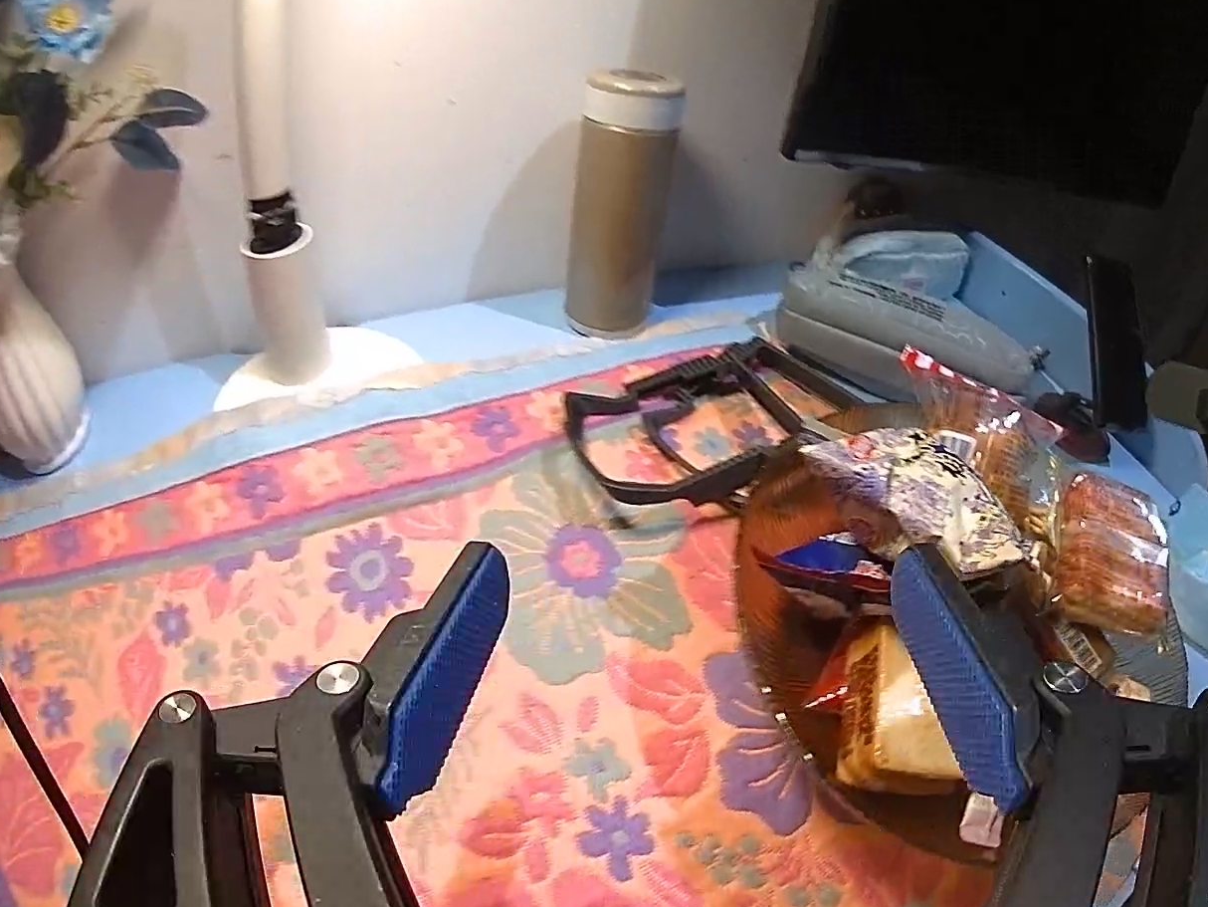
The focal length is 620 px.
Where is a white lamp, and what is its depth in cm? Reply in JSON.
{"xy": [276, 182], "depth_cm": 28.0}
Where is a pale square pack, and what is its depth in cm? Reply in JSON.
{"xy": [888, 722], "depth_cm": 20.9}
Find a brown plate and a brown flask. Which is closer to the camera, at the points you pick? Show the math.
Brown plate: at (750, 563), depth: about 26.7 cm
Brown flask: at (624, 204), depth: about 41.2 cm
Comparison: 26.7 < 41.2
Closer: brown plate
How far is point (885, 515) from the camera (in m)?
0.22
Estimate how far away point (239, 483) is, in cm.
27.7
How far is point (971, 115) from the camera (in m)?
0.48
